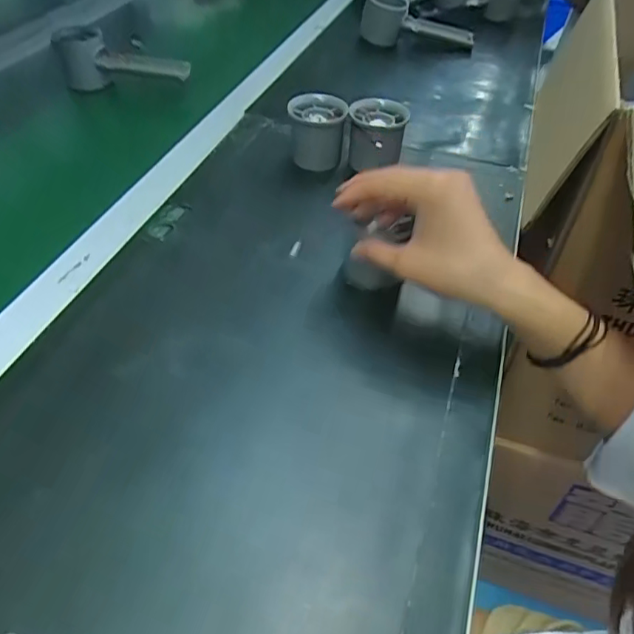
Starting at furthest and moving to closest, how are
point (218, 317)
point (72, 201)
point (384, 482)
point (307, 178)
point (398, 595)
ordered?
point (72, 201) > point (307, 178) > point (218, 317) > point (384, 482) > point (398, 595)

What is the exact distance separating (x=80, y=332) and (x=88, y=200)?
450 mm

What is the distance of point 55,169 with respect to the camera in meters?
0.727

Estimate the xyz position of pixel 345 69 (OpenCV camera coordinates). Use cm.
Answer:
(4.7, -40.7, 88.8)

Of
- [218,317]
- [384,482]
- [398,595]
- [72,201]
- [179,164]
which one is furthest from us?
[72,201]

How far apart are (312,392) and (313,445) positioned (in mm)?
37

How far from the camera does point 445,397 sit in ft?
1.150

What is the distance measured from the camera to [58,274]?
0.408 m

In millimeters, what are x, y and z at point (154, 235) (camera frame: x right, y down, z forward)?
(-134, -67, 446)

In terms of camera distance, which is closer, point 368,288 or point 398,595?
point 398,595

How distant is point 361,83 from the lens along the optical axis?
35.16 inches

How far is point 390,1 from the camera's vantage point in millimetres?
768

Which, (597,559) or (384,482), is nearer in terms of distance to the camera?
(384,482)

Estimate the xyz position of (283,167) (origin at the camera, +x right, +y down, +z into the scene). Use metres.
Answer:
(-0.033, -0.147, 0.533)

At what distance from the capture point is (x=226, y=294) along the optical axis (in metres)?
0.408

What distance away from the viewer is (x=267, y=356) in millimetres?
361

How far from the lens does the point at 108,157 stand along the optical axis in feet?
2.330

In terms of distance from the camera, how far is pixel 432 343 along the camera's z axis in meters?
0.410

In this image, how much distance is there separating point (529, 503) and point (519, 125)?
50.7 centimetres

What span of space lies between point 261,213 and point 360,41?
440mm

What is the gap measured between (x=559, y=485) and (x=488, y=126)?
18.26 inches

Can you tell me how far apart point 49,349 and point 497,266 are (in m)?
0.288

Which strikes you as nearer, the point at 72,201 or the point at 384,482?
the point at 384,482
